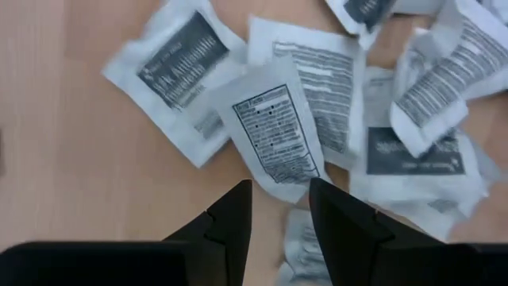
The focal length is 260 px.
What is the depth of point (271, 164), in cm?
10.7
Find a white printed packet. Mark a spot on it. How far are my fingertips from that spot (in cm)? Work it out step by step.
Where the fingertips would meet: pixel (279, 188), depth ≈ 10.9 cm
White printed packet: pixel (182, 59), depth ≈ 9.8 cm
Forward = object depth - fingertip depth = 9.8 - 10.9 = -1.1 cm
Right of the fingertips ≈ -3.8 cm
Down from the fingertips ≈ -5.1 cm
Total distance = sqrt(forward^2 + right^2 + down^2) = sqrt((-1.1)^2 + (-3.8)^2 + (-5.1)^2) = 6.5 cm
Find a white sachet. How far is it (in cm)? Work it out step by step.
Location: (259, 103)
Opposite edges: (247, 73), (309, 183)
Size in the image = sqrt((309 - 247)^2 + (183 - 73)^2) = 126 px
Physical size ≈ 5.1 cm
Depth = focal length * physical size / size in the image = 260 * 5.1 / 126 = 10.5 cm
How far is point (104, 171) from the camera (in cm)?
11.0
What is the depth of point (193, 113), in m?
0.10
